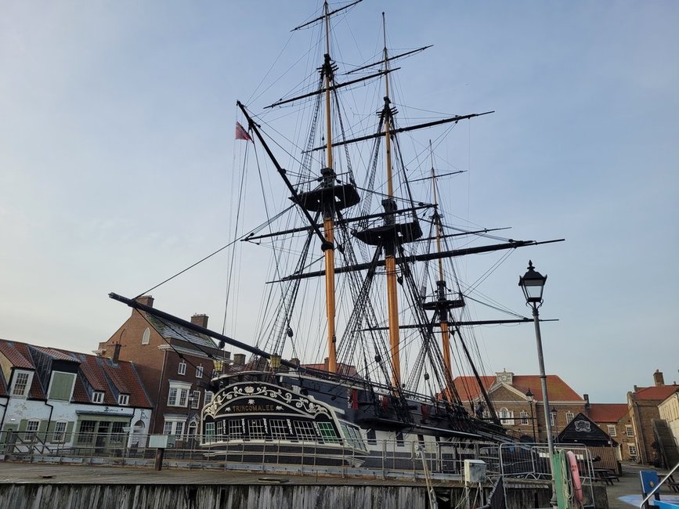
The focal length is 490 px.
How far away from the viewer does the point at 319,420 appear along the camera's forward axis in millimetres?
16812

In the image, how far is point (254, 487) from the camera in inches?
412

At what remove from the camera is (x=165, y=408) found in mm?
36781

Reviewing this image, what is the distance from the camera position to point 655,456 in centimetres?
5109

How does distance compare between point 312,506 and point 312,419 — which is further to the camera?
point 312,419

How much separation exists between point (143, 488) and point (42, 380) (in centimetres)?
2489

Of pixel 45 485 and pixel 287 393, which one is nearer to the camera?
pixel 45 485

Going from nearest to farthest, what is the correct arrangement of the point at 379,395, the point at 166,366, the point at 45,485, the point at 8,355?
the point at 45,485, the point at 379,395, the point at 8,355, the point at 166,366

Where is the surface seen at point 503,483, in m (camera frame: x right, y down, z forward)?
(3.38, 4.73, 10.08)

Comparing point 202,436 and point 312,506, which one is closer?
point 312,506

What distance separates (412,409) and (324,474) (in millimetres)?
9499

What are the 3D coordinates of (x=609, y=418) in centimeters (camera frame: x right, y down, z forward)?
(3341, 2029, 6038)

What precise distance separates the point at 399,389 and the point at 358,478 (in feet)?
23.6

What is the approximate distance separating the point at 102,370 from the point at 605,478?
32.3 metres

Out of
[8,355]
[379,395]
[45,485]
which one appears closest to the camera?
[45,485]

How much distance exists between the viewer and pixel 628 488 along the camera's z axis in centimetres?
2242

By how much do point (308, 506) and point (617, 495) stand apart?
1472 cm

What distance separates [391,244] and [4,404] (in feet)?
82.7

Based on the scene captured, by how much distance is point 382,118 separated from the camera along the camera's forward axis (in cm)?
4025

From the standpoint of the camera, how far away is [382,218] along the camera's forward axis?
115 feet

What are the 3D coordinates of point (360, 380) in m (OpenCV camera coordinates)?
(0.83, 4.95, 19.09)

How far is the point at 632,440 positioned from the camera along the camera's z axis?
192ft

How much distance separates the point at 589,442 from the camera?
32188mm
